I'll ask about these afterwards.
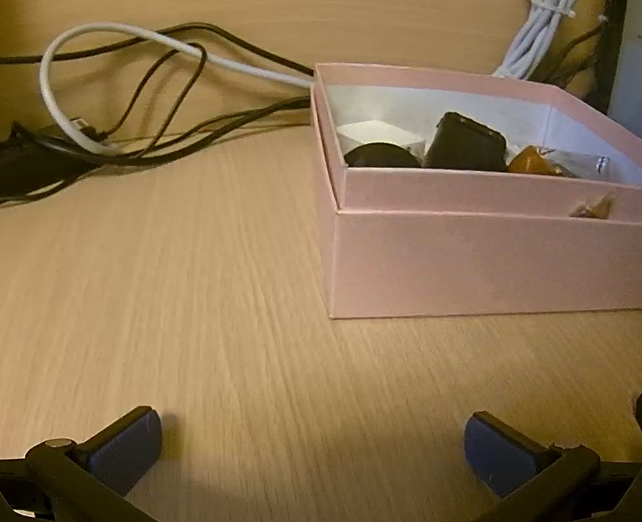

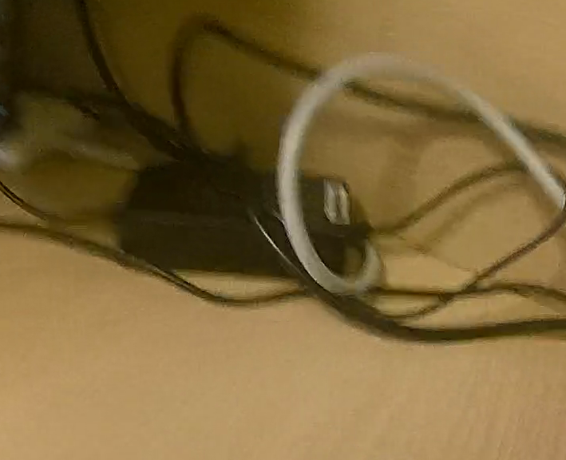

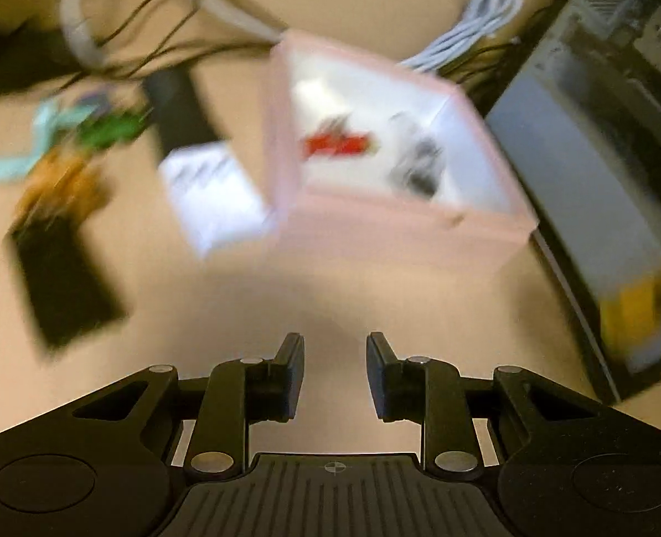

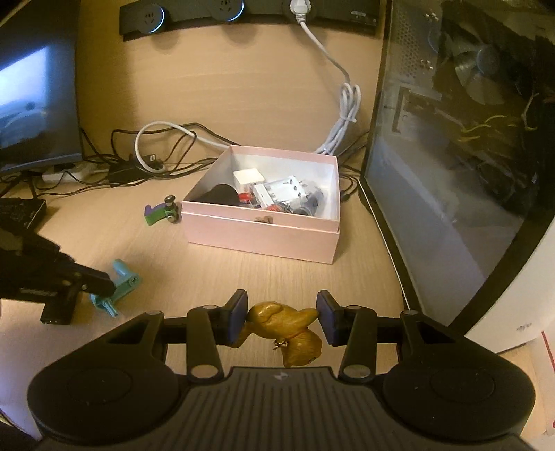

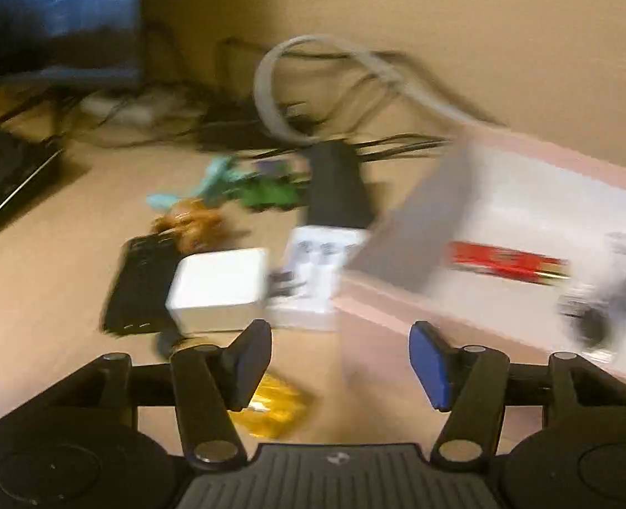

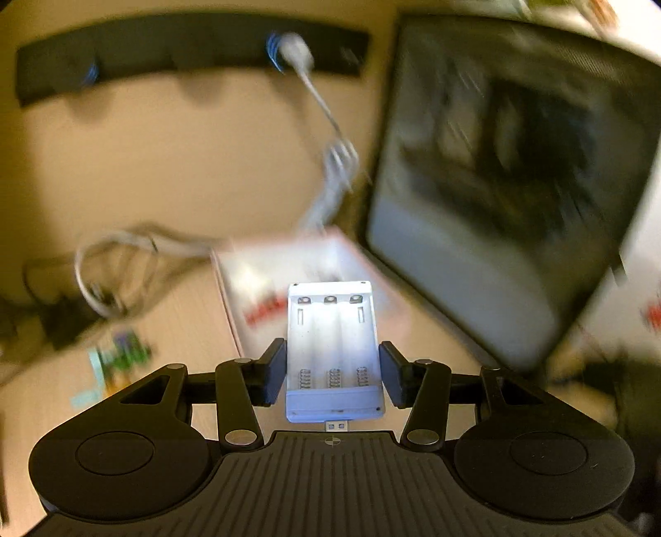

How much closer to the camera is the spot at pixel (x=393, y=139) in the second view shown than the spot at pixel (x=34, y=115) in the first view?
49 mm
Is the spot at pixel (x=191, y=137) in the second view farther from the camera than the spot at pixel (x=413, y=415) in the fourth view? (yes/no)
yes
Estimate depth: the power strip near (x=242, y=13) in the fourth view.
354 mm
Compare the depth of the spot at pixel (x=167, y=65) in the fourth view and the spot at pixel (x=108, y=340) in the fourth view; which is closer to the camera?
the spot at pixel (x=108, y=340) in the fourth view
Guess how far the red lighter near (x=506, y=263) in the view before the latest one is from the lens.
289 mm
